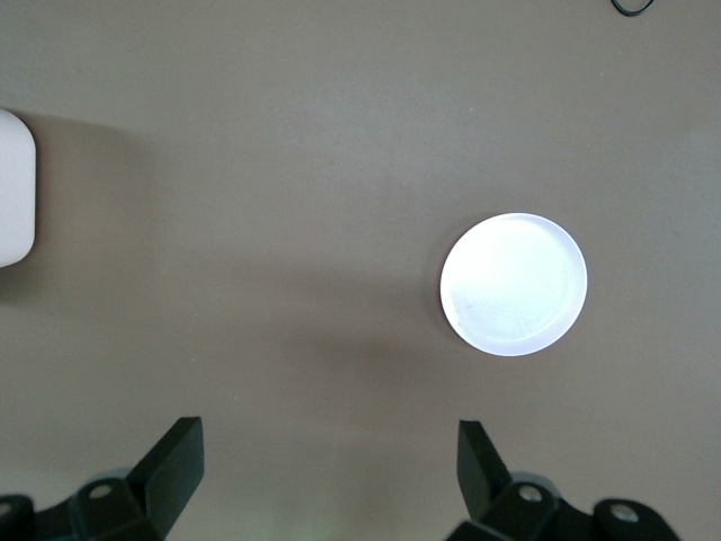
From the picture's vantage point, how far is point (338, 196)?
22.02 inches

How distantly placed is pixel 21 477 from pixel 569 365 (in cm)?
80.7

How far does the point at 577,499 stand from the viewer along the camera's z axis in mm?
619

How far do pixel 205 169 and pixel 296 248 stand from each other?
0.506 ft

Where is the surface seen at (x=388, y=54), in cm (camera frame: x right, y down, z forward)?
(3.0, -26.5, 52.9)

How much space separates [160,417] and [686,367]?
2.398 ft

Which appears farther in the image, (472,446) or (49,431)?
(49,431)

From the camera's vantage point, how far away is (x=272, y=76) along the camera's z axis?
0.537 meters

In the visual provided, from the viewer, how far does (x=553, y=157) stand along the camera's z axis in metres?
0.543

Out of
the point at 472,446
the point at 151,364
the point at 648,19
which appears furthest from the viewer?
the point at 151,364

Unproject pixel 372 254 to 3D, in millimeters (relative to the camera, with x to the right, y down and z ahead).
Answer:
(12, -24, 570)

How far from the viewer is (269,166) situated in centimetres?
55.6

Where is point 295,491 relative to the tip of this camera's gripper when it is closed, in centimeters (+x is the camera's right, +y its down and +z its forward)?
(-8.7, 26.0, 46.7)

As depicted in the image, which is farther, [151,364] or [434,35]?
[151,364]

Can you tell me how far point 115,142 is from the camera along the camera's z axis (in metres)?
0.557

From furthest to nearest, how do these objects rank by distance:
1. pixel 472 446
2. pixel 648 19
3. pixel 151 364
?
pixel 151 364, pixel 648 19, pixel 472 446

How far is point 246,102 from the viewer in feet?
1.783

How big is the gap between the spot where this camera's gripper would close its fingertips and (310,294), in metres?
0.423

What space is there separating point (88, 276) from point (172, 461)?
564mm

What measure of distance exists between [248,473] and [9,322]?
0.396 metres

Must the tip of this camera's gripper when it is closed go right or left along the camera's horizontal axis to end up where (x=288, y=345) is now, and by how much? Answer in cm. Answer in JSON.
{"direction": "left", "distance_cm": 9.0}

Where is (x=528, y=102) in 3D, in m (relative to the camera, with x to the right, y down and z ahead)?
(0.204, -0.209, 0.533)

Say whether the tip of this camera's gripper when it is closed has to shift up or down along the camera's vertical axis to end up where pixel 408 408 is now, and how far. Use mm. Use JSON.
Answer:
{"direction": "down", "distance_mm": 129}

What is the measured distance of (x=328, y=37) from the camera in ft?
1.731

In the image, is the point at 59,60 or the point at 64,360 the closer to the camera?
the point at 59,60

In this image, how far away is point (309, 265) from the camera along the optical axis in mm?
575

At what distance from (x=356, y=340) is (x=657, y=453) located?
0.451 meters
